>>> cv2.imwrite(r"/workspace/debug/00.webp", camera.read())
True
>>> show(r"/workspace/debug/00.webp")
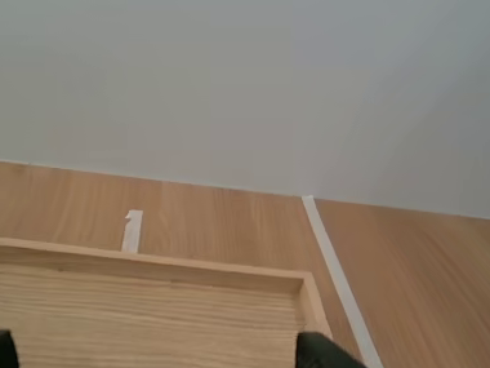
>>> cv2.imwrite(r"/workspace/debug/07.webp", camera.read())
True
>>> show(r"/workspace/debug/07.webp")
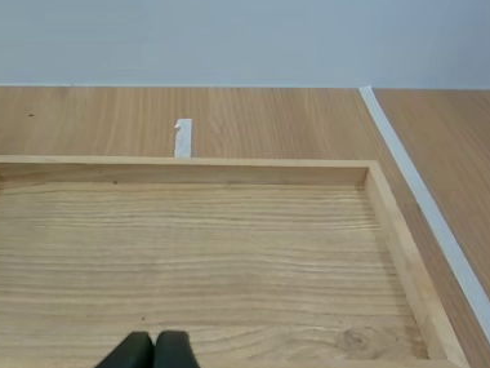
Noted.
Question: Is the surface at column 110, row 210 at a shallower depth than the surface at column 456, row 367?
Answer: No.

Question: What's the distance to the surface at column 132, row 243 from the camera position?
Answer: 28.3 cm.

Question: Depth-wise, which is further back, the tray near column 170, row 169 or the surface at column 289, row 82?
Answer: The surface at column 289, row 82.

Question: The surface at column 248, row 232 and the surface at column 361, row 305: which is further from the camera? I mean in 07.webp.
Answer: The surface at column 248, row 232.

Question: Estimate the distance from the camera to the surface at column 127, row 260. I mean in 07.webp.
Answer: 27.3 cm.

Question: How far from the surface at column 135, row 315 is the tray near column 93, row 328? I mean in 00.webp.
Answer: 2.8 cm.

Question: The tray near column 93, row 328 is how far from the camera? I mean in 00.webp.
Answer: 28.7 cm.

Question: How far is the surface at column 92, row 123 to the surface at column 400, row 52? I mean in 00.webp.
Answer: 27.5 cm.

